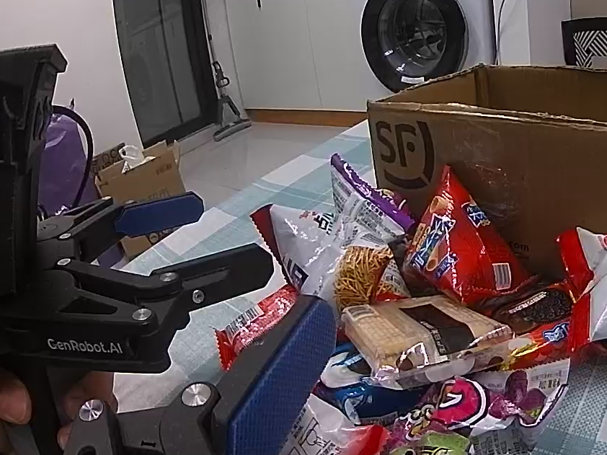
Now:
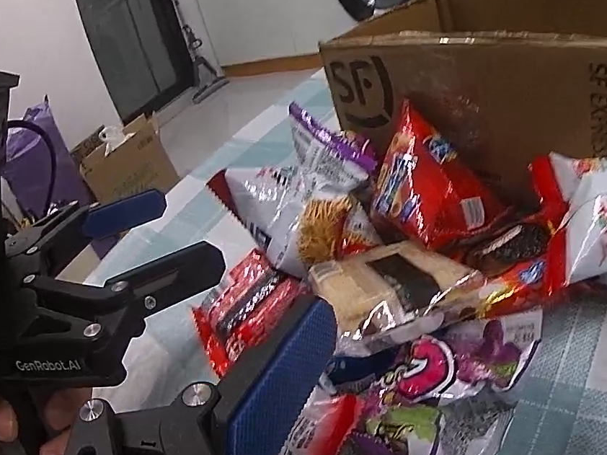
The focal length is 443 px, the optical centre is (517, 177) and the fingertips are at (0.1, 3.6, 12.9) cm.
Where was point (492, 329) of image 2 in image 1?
[515, 380]
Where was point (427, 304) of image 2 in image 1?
[460, 349]
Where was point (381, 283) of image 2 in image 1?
[418, 327]
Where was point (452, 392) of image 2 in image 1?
[484, 424]
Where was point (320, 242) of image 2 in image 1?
[357, 286]
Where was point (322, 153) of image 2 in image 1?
[361, 206]
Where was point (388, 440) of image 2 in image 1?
out of view
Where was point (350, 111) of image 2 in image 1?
[390, 170]
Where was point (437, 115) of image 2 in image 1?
[475, 184]
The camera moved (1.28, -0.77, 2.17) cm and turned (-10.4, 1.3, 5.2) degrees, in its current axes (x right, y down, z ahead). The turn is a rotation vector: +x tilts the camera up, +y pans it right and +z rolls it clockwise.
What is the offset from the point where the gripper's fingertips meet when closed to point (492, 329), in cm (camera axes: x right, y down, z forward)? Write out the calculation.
In image 1: (515, 380)
Lens distortion: too large to triangulate
Estimated depth: about 17.9 cm
Right of the camera: about -1.1 cm
Down from the camera: about 6.4 cm
From the fingertips = (right, down, depth) - fingertips = (-1.1, 6.4, 17.9) - (0.1, 3.6, 12.9) = (-1.2, 2.8, 5.0) cm
Between the fingers? no
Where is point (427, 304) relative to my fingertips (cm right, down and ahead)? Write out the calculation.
In image 1: (460, 349)
Lens distortion: small
With the camera's turn undone = (460, 349) rotated by (10.4, -1.3, -5.2) degrees = (465, 267)
Shift in x = 465 - 427 = 38 px
Pixels from centre = 465 - 517 = -52 px
Depth = (focal length * move right - pixels from centre * move ahead) / shift = (443 * 1.28 - (-52) * 2.17) / 38 = (567.04 - (-112.84)) / 38 = 679.88 / 38 = 17.9 cm
Right of the camera: about -3.8 cm
Down from the camera: about 5.3 cm
From the fingertips = (right, down, depth) - fingertips = (-3.8, 5.3, 17.9) - (0.1, 3.6, 12.9) = (-3.9, 1.7, 5.0) cm
Between the fingers? no
